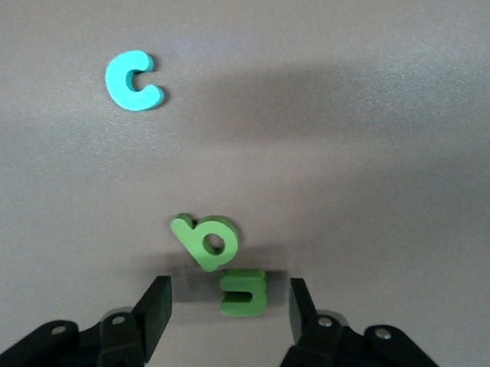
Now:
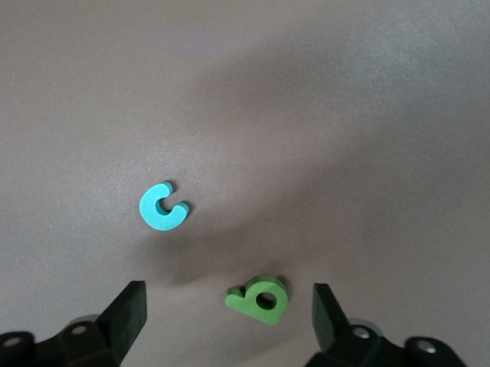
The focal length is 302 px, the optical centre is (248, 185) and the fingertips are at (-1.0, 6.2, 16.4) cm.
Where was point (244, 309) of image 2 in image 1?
[187, 241]
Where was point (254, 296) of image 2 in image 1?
[204, 233]
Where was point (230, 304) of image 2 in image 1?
[174, 229]
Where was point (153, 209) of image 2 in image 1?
[122, 79]
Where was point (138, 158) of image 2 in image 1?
[126, 11]
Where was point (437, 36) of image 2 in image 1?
out of view
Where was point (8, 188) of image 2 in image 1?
out of view
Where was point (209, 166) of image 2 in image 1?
[204, 56]
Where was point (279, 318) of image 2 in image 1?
[218, 266]
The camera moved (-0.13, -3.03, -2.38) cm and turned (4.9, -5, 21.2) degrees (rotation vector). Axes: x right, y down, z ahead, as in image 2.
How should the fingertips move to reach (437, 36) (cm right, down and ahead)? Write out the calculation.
Match in image 1: out of view, so can't triangulate
Depth ≈ 15.3 cm
Right of the camera = (x − centre x) × depth ÷ focal length = (437 − 248) × 15.3 ÷ 302 = 9.6 cm
Down from the camera = (y − centre y) × depth ÷ focal length = (36 − 185) × 15.3 ÷ 302 = -7.5 cm
From the fingertips = (right, down, depth) − fingertips = (9.6, -7.5, 15.3) − (-1.0, 6.2, 16.4) = (10.6, -13.7, -1.1) cm
Between the fingers? no
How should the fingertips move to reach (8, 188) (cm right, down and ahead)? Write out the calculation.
Match in image 1: out of view, so can't triangulate
Depth ≈ 16.6 cm
Right of the camera = (x − centre x) × depth ÷ focal length = (8 − 248) × 16.6 ÷ 302 = -13.2 cm
Down from the camera = (y − centre y) × depth ÷ focal length = (188 − 185) × 16.6 ÷ 302 = 0.2 cm
From the fingertips = (right, down, depth) − fingertips = (-13.2, 0.2, 16.6) − (-1.0, 6.2, 16.4) = (-12.2, -6.0, 0.2) cm
Between the fingers? no
